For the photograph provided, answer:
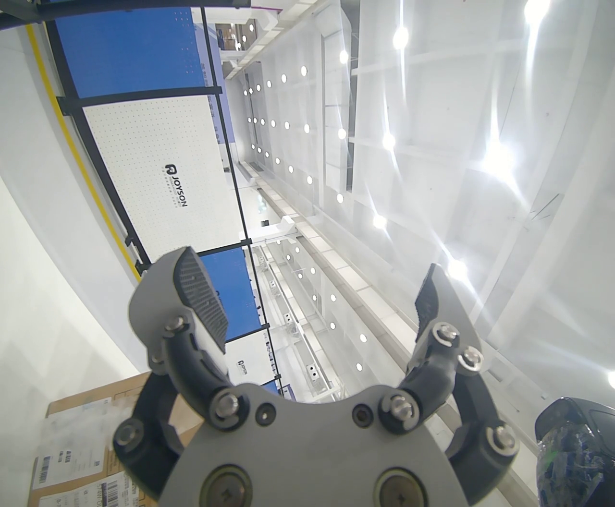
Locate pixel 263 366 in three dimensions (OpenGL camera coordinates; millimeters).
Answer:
(-796, -1800, -3623)

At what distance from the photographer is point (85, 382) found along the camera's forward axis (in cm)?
39.8

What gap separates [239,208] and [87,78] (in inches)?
59.67

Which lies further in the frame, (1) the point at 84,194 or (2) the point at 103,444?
(1) the point at 84,194

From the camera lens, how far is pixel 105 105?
5.383 feet

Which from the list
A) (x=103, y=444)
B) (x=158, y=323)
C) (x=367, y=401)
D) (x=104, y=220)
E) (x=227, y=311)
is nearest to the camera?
(x=367, y=401)

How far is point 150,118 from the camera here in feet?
5.859

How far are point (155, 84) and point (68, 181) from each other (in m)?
0.980

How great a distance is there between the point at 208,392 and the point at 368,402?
0.152 ft

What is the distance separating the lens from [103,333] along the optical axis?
49.4cm

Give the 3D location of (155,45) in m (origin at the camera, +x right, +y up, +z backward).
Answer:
(-1.211, 1.588, -1.621)

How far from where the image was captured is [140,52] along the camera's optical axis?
1.601 m

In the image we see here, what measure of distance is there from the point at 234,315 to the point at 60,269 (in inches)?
76.96

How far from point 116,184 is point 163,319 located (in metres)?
2.499

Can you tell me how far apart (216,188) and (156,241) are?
31.12 inches

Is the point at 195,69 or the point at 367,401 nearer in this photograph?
the point at 367,401

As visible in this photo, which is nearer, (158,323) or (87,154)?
(158,323)

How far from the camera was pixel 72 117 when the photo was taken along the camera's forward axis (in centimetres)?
160.4

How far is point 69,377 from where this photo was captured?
0.365 m

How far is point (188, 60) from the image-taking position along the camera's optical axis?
5.722 feet

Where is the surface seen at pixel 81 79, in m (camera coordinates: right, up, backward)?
(-1.727, 1.287, -1.527)

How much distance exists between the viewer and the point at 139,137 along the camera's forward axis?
1806 mm

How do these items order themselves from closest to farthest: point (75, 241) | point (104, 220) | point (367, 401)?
1. point (367, 401)
2. point (75, 241)
3. point (104, 220)
